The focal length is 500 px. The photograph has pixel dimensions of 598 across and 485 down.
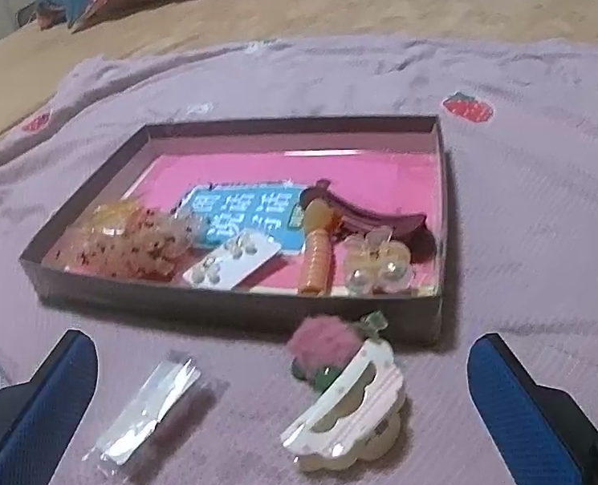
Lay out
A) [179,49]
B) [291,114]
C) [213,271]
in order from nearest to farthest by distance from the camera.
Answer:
1. [213,271]
2. [291,114]
3. [179,49]

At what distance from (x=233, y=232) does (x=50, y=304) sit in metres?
0.158

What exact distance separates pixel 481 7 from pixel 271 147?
623 millimetres

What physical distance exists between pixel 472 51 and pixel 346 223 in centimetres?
40.6

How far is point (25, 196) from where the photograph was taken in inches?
18.61

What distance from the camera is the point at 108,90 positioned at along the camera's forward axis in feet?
2.181

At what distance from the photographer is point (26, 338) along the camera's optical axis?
12.66 inches

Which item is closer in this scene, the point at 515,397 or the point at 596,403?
the point at 515,397

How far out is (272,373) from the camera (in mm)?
278

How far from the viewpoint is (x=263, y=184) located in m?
0.436

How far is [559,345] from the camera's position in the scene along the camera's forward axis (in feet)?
0.833

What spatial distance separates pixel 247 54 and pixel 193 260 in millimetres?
451

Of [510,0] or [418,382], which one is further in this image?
[510,0]

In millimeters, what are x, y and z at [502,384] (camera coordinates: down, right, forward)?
(32, 45, 100)

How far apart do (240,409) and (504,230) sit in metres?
0.219

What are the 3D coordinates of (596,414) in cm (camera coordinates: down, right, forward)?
(9.4, 15.8, 21.6)

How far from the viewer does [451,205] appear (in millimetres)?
369

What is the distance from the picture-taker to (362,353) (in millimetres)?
256

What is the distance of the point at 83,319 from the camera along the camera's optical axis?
331 millimetres

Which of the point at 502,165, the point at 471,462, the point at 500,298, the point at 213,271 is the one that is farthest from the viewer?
the point at 502,165

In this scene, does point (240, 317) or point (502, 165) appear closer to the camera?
point (240, 317)

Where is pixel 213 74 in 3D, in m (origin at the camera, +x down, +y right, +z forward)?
(-0.237, -0.120, 0.659)

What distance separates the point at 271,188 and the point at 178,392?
21.7cm
